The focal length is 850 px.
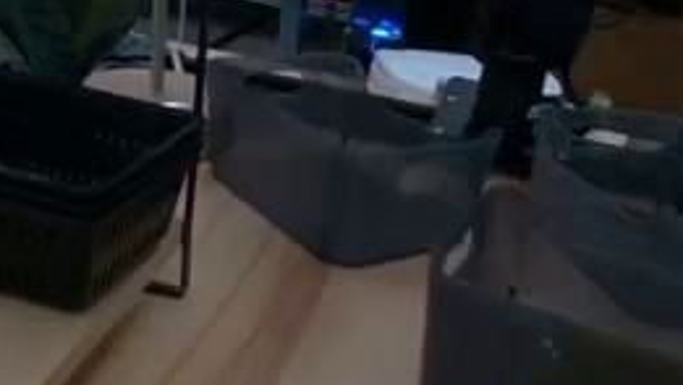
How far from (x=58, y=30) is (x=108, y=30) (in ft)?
0.088

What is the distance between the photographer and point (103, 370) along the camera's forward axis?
417 mm

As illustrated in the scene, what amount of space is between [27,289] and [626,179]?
11.16 inches

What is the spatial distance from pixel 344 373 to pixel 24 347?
163mm

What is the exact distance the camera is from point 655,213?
391 millimetres

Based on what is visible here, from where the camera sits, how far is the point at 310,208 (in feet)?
1.851

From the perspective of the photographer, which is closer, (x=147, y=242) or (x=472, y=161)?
(x=147, y=242)

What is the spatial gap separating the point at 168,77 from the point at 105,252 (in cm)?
36.6

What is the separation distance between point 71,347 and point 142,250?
0.071 m

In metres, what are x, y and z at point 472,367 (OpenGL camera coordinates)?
(0.061, -0.082, -0.388)

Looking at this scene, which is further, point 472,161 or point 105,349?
point 472,161

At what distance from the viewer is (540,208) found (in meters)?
0.429

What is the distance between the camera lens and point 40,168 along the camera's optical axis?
1.673ft

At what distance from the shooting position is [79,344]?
1.215 ft

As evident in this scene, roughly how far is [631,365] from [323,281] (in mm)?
229

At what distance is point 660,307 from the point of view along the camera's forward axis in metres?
0.397

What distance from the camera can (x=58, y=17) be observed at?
0.487 meters

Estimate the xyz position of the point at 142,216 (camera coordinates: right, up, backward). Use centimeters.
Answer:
(-9.5, -1.2, -41.0)

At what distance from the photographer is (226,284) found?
1.690 ft

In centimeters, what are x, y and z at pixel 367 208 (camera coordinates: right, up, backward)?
(1.7, -1.1, -54.2)
